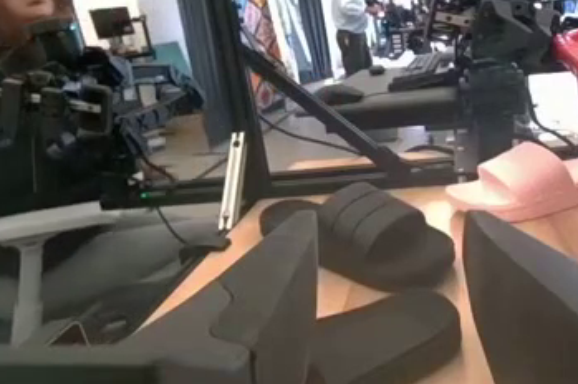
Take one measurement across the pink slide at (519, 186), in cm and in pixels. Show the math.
Physical span ≈ 8.6 cm
Endpoints: (512, 150), (526, 220)
Apparent span = √((526 − 512)² + (220 − 150)²) = 71 px
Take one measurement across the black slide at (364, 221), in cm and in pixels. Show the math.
Physical span ≈ 9.2 cm
Endpoints: (341, 273), (379, 190)
Apparent span = √((379 − 341)² + (273 − 190)²) = 91 px
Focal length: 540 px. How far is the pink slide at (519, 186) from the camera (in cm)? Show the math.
Depth = focal length × physical span / apparent span = 540 × 8.6 / 71 = 65.4 cm
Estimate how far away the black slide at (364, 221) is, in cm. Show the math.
Depth = focal length × physical span / apparent span = 540 × 9.2 / 91 = 54.6 cm
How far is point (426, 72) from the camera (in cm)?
109.2
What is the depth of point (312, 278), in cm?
9.6
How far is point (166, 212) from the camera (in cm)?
86.1
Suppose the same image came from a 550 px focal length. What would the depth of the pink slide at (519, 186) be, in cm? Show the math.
Depth = focal length × physical span / apparent span = 550 × 8.6 / 71 = 66.6 cm
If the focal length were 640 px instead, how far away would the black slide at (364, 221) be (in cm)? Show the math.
Depth = focal length × physical span / apparent span = 640 × 9.2 / 91 = 64.7 cm
